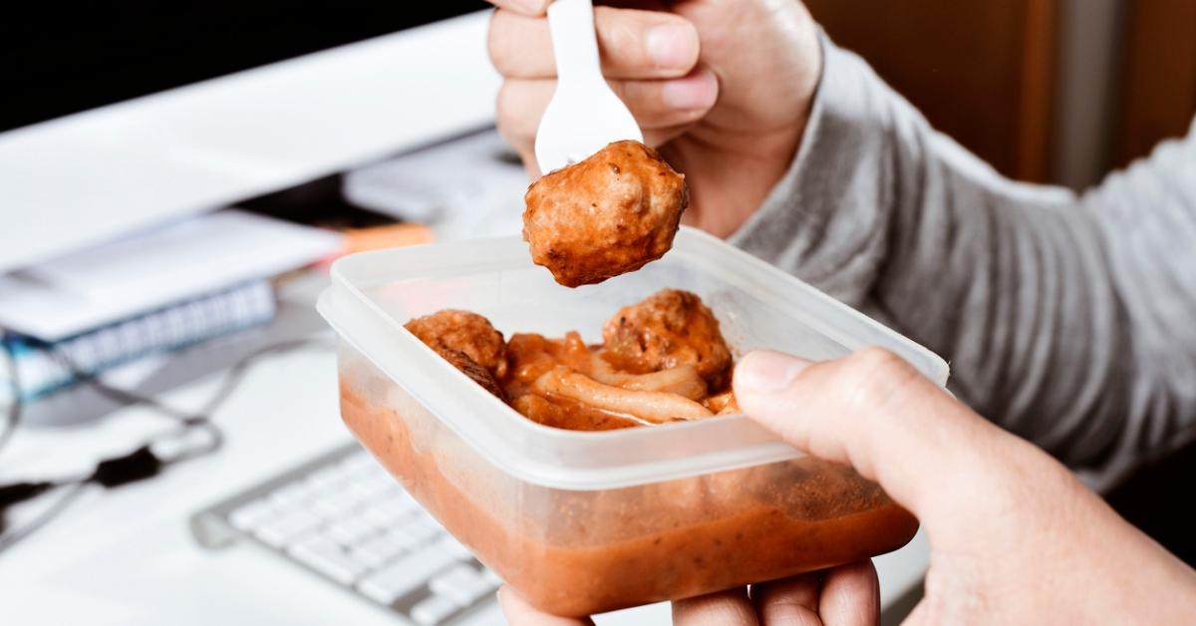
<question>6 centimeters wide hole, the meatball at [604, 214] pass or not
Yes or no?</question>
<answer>Yes.</answer>
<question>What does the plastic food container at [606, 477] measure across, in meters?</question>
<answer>0.096 meters.</answer>
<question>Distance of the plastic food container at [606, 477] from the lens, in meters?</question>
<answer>0.440 meters.</answer>
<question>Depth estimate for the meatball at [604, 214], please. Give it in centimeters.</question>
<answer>47.7 centimeters.</answer>
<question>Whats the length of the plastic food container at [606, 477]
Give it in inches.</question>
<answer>5.6 inches.</answer>
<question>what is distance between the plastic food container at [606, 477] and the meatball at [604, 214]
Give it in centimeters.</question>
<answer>7.2 centimeters.</answer>
